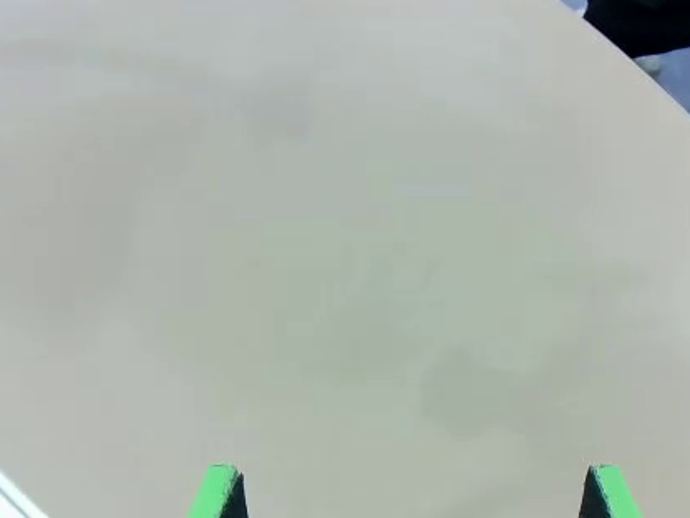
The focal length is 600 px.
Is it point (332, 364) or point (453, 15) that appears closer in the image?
point (332, 364)

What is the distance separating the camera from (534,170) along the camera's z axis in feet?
1.488

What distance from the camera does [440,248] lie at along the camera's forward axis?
1.422ft

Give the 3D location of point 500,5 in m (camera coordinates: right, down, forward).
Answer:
(0.131, -0.225, 0.485)

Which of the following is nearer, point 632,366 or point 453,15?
point 632,366

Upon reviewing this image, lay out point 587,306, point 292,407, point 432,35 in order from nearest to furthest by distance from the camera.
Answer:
point 292,407, point 587,306, point 432,35

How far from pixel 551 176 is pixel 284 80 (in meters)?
0.221

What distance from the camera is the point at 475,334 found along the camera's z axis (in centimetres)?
42.2

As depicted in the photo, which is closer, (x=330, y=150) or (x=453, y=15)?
(x=330, y=150)

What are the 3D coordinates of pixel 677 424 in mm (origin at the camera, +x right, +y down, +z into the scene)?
(268, 129, 420)

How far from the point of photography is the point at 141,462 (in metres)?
0.386

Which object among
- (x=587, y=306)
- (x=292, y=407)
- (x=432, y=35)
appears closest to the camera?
(x=292, y=407)

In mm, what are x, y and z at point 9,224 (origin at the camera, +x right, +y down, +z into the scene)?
(-257, -31, 412)

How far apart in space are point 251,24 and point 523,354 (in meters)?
0.335

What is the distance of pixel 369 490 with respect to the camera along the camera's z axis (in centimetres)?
39.4

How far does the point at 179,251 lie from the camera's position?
418 mm

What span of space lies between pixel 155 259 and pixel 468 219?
23.0 centimetres

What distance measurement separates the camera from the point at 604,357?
16.79 inches

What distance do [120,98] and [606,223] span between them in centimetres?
39.5

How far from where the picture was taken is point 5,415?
383mm

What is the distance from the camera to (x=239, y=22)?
18.09 inches

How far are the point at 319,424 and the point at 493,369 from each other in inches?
5.15

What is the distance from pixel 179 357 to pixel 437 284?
18.9cm
